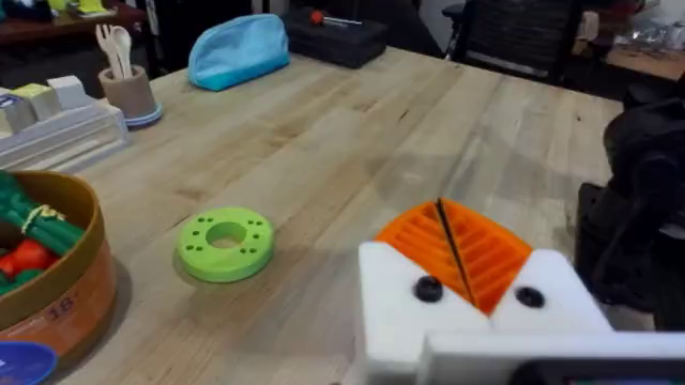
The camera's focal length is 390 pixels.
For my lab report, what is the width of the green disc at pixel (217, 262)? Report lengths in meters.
0.085
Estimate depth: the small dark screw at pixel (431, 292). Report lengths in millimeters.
112
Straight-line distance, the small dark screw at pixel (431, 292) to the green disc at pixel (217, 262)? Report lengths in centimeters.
27.1
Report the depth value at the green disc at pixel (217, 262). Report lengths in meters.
0.345
